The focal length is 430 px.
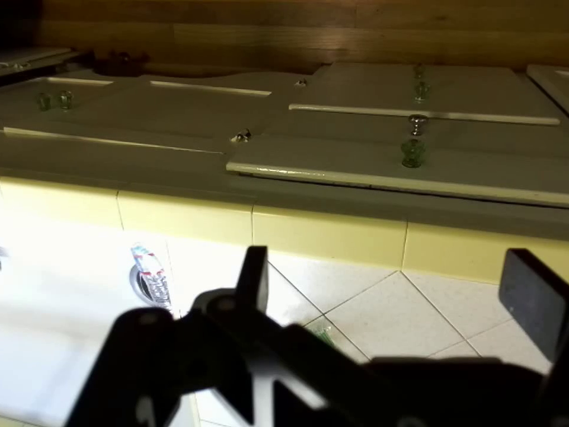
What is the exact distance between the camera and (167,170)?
0.55m

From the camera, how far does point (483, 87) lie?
2.911 feet

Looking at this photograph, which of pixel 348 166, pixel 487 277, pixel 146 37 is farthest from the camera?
pixel 146 37

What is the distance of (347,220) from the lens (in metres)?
0.42

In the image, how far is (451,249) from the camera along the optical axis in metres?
0.41

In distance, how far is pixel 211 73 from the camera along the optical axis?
1223mm

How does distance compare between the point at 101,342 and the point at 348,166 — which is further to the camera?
the point at 101,342

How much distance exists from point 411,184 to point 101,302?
0.65m

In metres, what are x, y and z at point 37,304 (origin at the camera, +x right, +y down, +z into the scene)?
(-0.505, 0.187, 0.913)

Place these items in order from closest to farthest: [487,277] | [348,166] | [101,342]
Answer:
[487,277]
[348,166]
[101,342]

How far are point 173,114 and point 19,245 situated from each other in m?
0.39

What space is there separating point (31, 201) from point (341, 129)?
1.384 feet

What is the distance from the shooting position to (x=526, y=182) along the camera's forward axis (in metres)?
0.48

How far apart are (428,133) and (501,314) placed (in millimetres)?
309

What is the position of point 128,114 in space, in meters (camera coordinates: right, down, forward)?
(-0.273, -0.173, 0.775)

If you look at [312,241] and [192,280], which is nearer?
[312,241]

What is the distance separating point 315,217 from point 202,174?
17.6cm

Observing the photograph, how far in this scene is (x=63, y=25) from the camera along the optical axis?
1298mm

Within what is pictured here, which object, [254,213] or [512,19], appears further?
[512,19]

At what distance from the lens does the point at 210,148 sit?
2.023 ft

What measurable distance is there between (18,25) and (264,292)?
5.108 ft

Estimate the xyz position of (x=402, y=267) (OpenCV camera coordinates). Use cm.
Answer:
(11.8, 5.3, 42.7)

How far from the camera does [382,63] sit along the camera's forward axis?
43.50 inches
